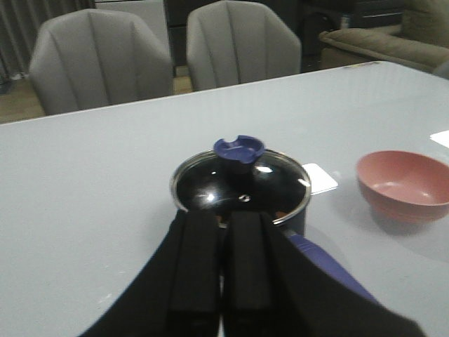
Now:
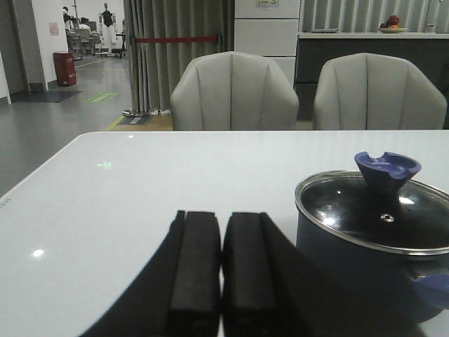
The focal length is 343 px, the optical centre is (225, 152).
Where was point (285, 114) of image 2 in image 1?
[160, 72]
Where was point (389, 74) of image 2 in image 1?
[250, 20]
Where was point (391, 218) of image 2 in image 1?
[247, 198]
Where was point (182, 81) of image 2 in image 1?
[38, 50]
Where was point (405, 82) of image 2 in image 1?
[265, 27]
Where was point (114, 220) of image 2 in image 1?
out of view
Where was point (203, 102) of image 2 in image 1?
[68, 70]
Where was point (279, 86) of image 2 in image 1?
[148, 43]
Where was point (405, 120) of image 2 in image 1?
[270, 63]
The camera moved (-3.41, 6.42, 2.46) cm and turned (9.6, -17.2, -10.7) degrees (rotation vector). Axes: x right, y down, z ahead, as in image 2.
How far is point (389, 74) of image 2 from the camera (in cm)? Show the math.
In image 1: (250, 20)
Lens distortion: small
Without the rotation = (250, 20) rotated by (-9.6, 17.2, 10.7) degrees = (375, 92)
Disparity in y = 92 - 74 = 18 px
Pixels from centre = 92 - 152 = -60 px
Depth = (focal length * move down - pixels from centre * move ahead) / disparity = (343 * 6.42 - (-60) * 2.46) / 18 = (2202.06 - (-147.6)) / 18 = 2349.66 / 18 = 130.5 cm
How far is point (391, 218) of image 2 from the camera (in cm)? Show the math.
In image 1: (247, 198)
Lens distortion: small
Without the rotation = (247, 198) rotated by (-9.6, 17.2, 10.7) degrees = (343, 278)
Disparity in y = 278 - 218 = 60 px
Pixels from centre = 278 - 152 = 126 px
Depth = (focal length * move down - pixels from centre * move ahead) / disparity = (343 * 6.42 - 126 * 2.46) / 60 = (2202.06 - 309.96) / 60 = 1892.1 / 60 = 31.5 cm
